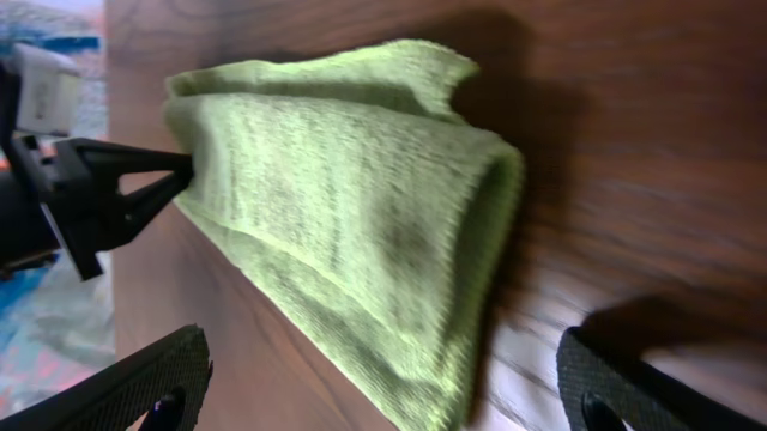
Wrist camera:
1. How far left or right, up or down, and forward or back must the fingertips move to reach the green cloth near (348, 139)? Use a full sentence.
The TCP reaches the green cloth after a tool-frame translation of 1.1 centimetres left, 4.0 centimetres up and 5.5 centimetres forward.
